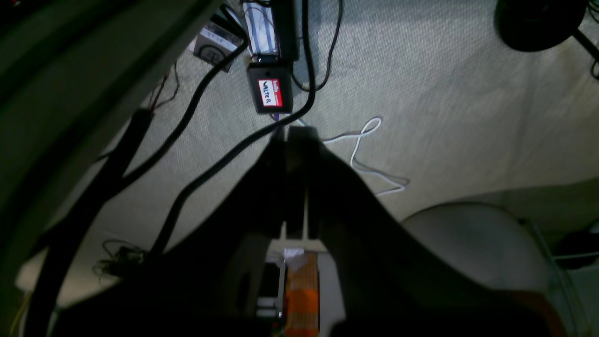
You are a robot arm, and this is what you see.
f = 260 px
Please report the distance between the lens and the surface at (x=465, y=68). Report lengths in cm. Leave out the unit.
30.0
